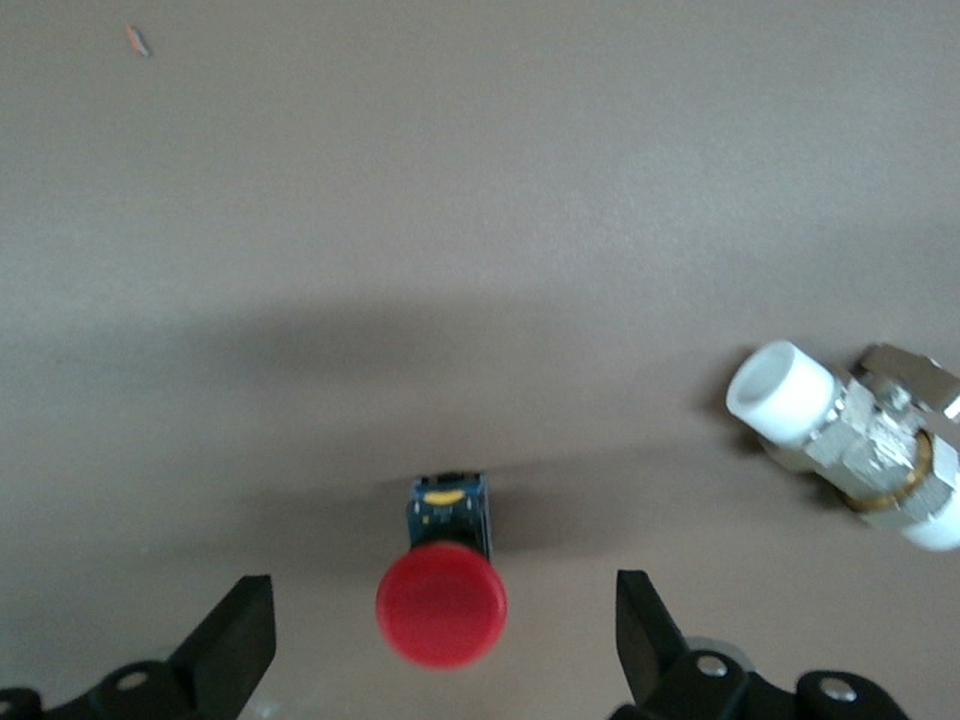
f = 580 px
What tool-frame translation puts the tip on the white fitting seen at <782, 390>? Answer in inches. Format: JSON Count right and down and forward as positive.
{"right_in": 4.5, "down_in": -2.0, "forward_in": 1.8}
Report the red button's offset above or below the gripper's aim line in the tool frame. Answer in inches. Format: JSON Count down as positive.
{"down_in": 0.2}
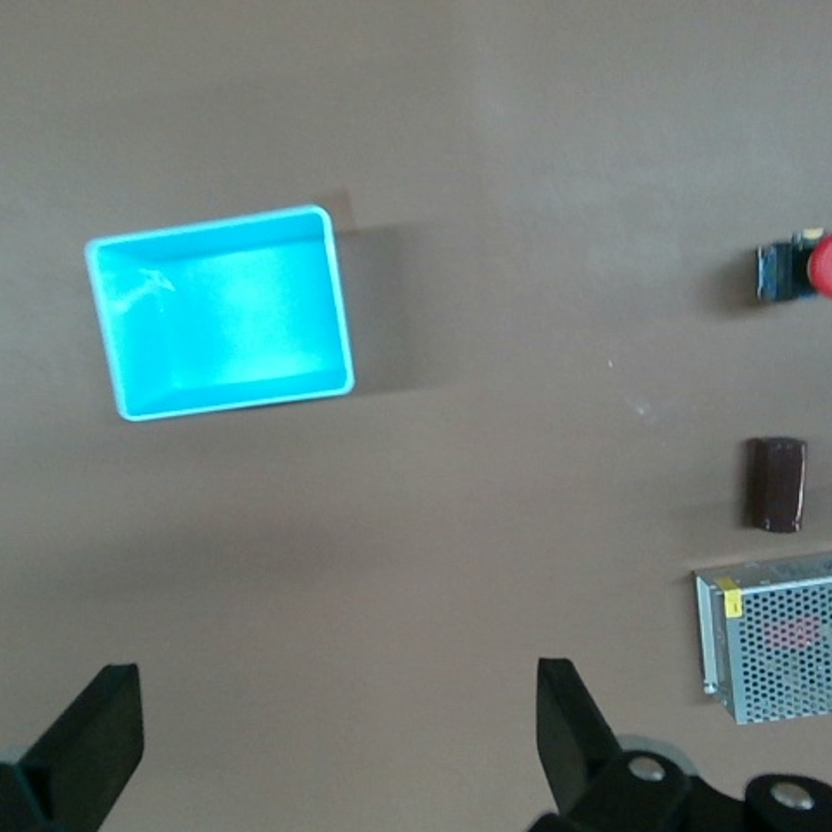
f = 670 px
What tool-frame translation puts the tip on the cyan-blue bin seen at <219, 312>? Answer in inches. Format: JSON Use signs: + is right and down and forward.
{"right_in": -4.1, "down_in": -4.4, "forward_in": 12.2}
